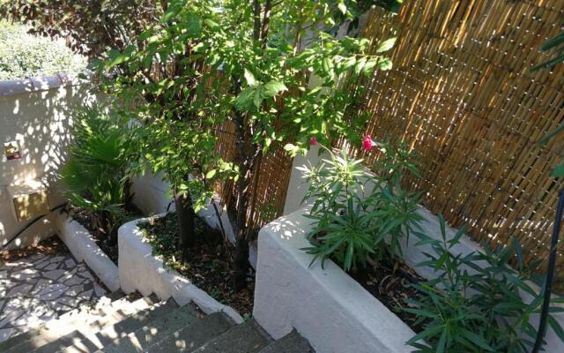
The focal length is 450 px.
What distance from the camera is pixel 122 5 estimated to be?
114 inches

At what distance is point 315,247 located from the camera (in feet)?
8.21

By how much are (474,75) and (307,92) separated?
3.27 feet

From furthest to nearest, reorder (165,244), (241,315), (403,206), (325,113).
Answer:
(165,244) → (241,315) → (325,113) → (403,206)

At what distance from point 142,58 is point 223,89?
0.79 metres

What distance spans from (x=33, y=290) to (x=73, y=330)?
125 centimetres

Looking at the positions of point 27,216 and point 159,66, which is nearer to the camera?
point 159,66

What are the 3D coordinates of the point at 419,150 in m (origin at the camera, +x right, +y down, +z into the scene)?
(0.82, -0.16, 2.68)

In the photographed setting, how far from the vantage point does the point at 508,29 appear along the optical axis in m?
2.17

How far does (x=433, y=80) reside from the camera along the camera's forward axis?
2.56 metres

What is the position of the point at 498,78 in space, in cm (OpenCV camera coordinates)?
(108, -49, 223)

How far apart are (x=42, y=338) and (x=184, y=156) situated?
2.01 meters

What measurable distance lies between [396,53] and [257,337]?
78.0 inches

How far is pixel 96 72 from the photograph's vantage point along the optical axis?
2957 millimetres

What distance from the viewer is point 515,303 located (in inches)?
77.9

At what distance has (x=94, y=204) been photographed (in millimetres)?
4707

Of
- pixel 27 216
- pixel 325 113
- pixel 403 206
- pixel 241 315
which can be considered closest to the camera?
pixel 403 206

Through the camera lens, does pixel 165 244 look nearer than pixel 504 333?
No

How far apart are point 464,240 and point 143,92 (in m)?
2.34

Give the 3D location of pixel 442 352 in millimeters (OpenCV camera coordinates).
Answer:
(679, 742, 1890)

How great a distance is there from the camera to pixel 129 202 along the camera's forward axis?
5.40m

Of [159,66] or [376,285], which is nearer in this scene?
[376,285]

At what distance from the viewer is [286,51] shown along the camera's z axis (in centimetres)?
248
